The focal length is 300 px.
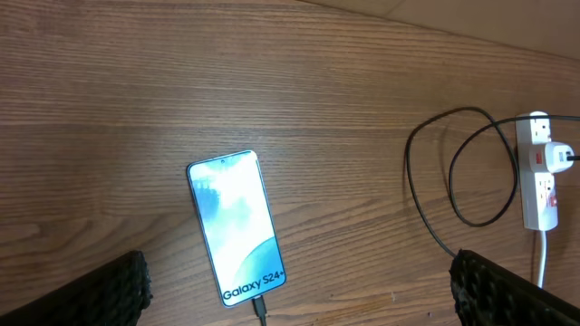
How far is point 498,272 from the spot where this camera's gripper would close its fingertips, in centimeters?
5.8

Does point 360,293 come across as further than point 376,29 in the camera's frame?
No

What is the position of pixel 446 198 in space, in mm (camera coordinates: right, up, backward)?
(238, -54, -448)

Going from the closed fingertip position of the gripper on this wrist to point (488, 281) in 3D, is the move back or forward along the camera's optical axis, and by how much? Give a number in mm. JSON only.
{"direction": "back", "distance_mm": 24}

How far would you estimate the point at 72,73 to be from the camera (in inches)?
10.79

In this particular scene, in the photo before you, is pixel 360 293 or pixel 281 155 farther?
pixel 360 293

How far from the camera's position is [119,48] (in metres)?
0.290

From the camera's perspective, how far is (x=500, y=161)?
19.73 inches

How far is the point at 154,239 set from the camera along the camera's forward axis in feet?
0.963

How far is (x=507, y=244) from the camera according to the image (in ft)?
1.633

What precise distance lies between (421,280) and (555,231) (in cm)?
33.8

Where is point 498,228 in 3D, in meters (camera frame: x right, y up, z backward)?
(0.350, -0.110, -0.492)

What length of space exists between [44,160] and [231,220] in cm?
17.8

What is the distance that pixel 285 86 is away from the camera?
355 millimetres

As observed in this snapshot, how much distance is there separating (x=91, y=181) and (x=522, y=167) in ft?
2.091

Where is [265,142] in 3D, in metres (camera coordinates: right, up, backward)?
(-0.030, 0.024, -0.342)

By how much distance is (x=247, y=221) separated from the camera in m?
0.321

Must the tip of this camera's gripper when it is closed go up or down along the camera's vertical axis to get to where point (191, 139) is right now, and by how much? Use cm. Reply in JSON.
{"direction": "up", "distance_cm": 6.0}

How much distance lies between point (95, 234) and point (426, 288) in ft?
1.393

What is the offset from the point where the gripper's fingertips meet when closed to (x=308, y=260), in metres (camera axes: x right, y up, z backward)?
(0.022, -0.084, -0.261)

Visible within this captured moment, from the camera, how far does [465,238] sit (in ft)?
1.511

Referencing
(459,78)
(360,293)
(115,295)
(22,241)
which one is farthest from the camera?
(459,78)

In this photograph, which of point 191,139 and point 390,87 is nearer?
point 191,139

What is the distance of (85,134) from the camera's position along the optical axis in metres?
0.276

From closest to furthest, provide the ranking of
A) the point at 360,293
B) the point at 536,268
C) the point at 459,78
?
the point at 360,293 → the point at 459,78 → the point at 536,268

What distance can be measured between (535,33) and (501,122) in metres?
0.162

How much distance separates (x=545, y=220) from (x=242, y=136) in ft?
1.760
